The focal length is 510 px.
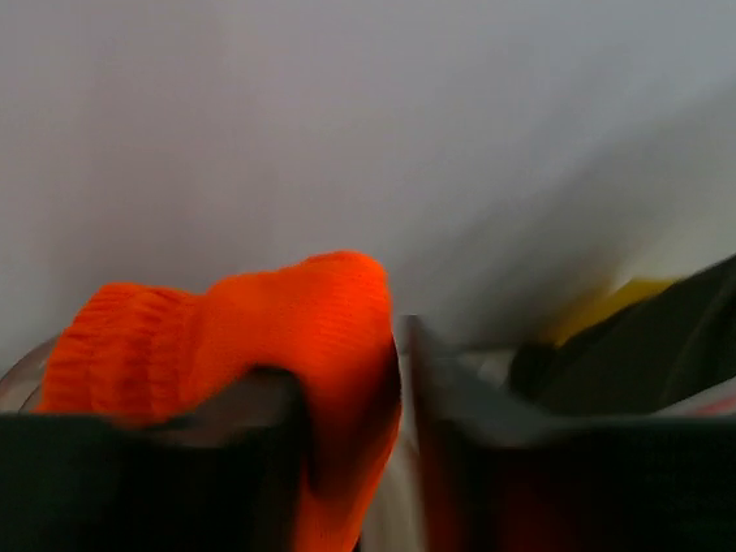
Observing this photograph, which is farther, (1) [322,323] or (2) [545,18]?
(2) [545,18]

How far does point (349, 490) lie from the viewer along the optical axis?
0.363 feet

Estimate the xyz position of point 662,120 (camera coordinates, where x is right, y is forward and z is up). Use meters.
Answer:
(0.208, 0.349, 0.110)

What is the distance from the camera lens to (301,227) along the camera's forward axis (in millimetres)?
349

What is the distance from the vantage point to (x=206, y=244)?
342 millimetres

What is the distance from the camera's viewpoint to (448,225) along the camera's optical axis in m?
0.386

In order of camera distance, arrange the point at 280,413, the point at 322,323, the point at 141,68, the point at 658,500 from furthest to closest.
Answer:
1. the point at 141,68
2. the point at 322,323
3. the point at 280,413
4. the point at 658,500

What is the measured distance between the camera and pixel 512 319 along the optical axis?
0.571 metres

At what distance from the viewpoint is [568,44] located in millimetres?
275

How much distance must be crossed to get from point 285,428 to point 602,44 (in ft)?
0.986

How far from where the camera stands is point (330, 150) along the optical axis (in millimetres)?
297

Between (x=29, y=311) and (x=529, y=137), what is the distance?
0.373 m

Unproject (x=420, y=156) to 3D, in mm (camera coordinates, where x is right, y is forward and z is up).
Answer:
(33, 317, 77)

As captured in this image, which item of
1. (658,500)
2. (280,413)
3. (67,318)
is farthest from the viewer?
(67,318)

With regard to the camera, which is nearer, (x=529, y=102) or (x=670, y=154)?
(x=529, y=102)

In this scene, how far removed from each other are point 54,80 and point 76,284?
165 millimetres

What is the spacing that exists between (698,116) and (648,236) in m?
0.154

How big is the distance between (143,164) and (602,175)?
0.324 meters

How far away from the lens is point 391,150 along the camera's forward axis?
30.8cm

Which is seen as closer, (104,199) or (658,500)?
(658,500)

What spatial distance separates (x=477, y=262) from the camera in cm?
44.4

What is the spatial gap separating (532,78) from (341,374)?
24.9 centimetres

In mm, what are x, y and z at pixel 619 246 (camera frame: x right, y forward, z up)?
(245, 487, 29)
